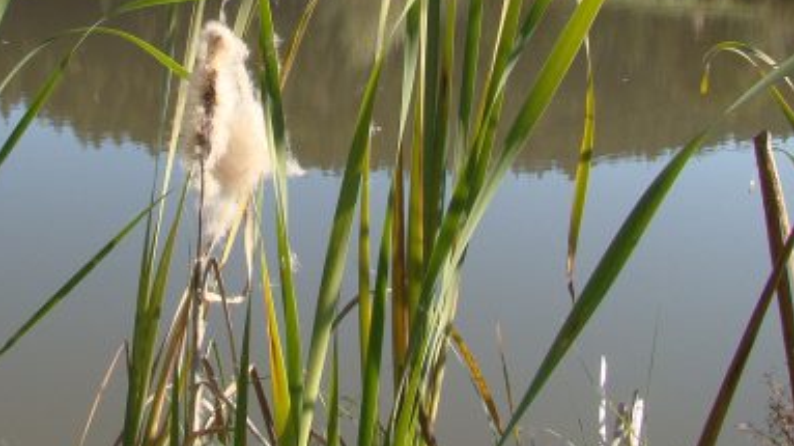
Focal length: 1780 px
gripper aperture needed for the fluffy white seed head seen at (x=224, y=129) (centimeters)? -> ~6.5 cm
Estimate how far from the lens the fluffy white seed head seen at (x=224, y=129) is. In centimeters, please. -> ~146.1 cm
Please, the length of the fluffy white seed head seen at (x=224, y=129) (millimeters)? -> ~170 mm
